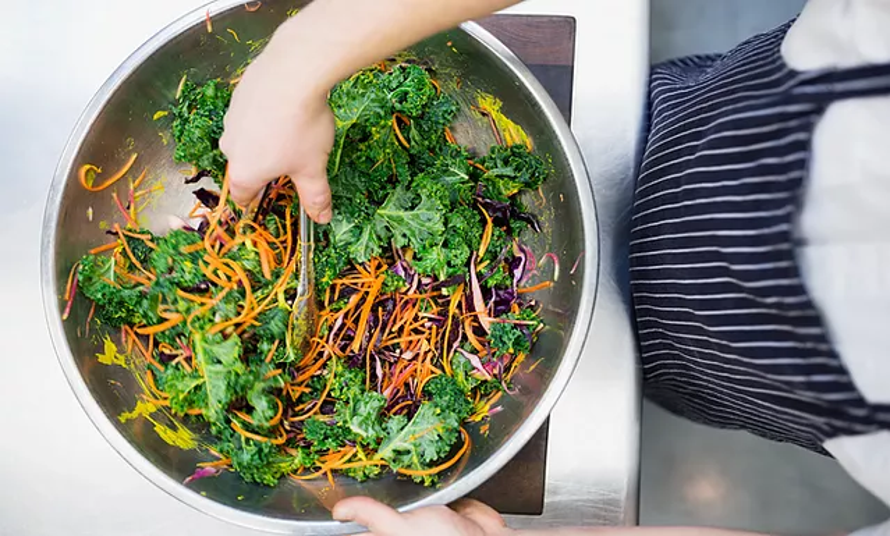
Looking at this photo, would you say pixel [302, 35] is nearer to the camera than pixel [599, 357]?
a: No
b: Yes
b

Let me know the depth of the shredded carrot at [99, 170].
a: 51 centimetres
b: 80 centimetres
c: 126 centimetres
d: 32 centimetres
b

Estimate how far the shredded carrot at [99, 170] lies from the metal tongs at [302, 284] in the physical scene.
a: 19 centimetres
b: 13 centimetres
a

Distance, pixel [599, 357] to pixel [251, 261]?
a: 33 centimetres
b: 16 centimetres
a

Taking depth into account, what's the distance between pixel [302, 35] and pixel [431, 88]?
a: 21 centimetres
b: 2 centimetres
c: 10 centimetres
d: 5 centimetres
a

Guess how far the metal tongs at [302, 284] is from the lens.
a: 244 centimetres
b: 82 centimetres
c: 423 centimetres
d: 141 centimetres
b

